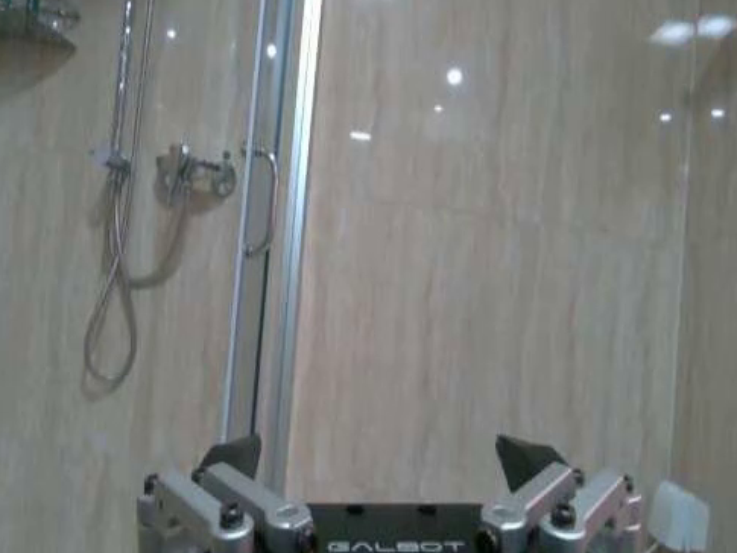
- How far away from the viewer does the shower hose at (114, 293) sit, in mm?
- Close to 1261 mm.
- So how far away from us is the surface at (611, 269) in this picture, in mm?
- Around 1339 mm.
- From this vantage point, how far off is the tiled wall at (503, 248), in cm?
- It's roughly 134.0 cm from the lens.
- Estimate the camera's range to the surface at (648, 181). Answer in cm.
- It's 135.2 cm away.
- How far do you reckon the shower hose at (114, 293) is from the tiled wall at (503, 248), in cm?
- Straight line: 102.7 cm.
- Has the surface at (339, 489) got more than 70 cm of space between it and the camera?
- yes
